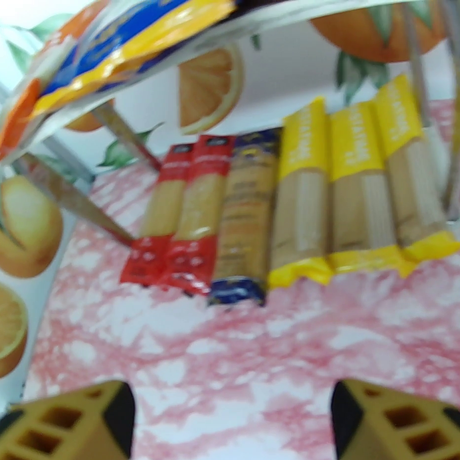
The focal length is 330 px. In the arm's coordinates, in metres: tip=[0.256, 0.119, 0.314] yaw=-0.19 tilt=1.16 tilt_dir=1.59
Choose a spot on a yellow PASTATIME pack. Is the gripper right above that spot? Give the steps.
Yellow PASTATIME pack: pixel (398, 117)
Going straight down, the gripper lands at: (356, 426)
Gap right in the image: about 0.149 m
Gap up in the image: about 0.330 m
Image right, in the arm's axes = (cos(yaw), sin(yaw)) = (cos(-0.19), sin(-0.19)) = (0.982, -0.189)
Image up, in the arm's axes = (-sin(yaw), cos(yaw)) = (0.189, 0.982)
Move = gap right * image right + gap up * image up = 0.149 * (0.982, -0.189) + 0.330 * (0.189, 0.982) = (0.209, 0.296) m
Goal = tip + move = (0.256, 0.119) + (0.209, 0.296) = (0.465, 0.415) m
Length of the move = sqrt(0.209^2 + 0.296^2) = 0.362 m
Lined up (within 0.02 m)? 0.362 >= 0.02, so no
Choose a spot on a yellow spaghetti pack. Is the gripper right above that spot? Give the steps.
Yellow spaghetti pack: pixel (363, 231)
Going straight down, the gripper lands at: (356, 426)
Gap right in the image: about 0.052 m
Gap up in the image: about 0.194 m
Image right, in the arm's axes = (cos(yaw), sin(yaw)) = (cos(-0.19), sin(-0.19)) = (0.982, -0.189)
Image up, in the arm's axes = (-sin(yaw), cos(yaw)) = (0.189, 0.982)
Move = gap right * image right + gap up * image up = 0.052 * (0.982, -0.189) + 0.194 * (0.189, 0.982) = (0.088, 0.181) m
Goal = tip + move = (0.256, 0.119) + (0.088, 0.181) = (0.344, 0.300) m
Length of the move = sqrt(0.088^2 + 0.181^2) = 0.201 m
Lined up (within 0.02 m)? 0.201 >= 0.02, so no
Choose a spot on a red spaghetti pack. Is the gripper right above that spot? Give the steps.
Red spaghetti pack: pixel (191, 252)
Going straight down, the gripper lands at: (356, 426)
Gap right in the image: about -0.164 m
Gap up in the image: about 0.233 m
Image right, in the arm's axes = (cos(yaw), sin(yaw)) = (cos(-0.19), sin(-0.19)) = (0.982, -0.189)
Image up, in the arm's axes = (-sin(yaw), cos(yaw)) = (0.189, 0.982)
Move = gap right * image right + gap up * image up = -0.164 * (0.982, -0.189) + 0.233 * (0.189, 0.982) = (-0.117, 0.260) m
Goal = tip + move = (0.256, 0.119) + (-0.117, 0.260) = (0.139, 0.379) m
Length of the move = sqrt((-0.117)^2 + 0.260^2) = 0.285 m
Lined up (within 0.02 m)? 0.285 >= 0.02, so no
